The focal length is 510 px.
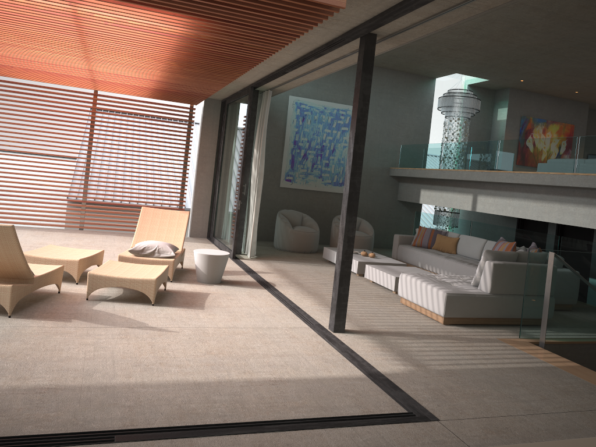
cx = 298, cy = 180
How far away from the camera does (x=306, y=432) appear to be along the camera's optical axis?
2983mm

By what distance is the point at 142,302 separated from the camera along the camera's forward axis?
5436 millimetres

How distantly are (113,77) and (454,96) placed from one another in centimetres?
773

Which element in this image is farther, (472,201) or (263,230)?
(263,230)

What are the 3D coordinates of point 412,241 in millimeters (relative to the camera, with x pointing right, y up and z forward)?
(2243, -1206, 10089)

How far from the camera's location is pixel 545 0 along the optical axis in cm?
719

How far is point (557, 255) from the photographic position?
5695 mm

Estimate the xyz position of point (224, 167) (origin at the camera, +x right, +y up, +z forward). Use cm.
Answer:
(-145, 24, 1011)

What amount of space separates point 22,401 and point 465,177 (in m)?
8.35

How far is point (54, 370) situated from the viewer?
3.50 metres

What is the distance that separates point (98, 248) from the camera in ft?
27.3

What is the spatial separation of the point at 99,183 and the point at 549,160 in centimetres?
1082

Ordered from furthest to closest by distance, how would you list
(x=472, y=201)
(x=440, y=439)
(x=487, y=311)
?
(x=472, y=201) → (x=487, y=311) → (x=440, y=439)

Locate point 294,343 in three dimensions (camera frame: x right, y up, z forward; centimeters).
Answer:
(-3, -147, 464)

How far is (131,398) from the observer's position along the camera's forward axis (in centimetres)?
320

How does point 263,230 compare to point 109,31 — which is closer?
point 109,31

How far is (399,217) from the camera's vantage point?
495 inches

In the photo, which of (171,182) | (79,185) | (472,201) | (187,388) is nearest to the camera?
(187,388)

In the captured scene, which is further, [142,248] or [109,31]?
[142,248]

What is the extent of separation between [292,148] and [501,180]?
4.57 meters

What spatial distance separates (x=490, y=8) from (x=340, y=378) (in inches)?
122

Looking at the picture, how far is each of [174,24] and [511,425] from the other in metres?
4.24

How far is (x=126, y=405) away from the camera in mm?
3112
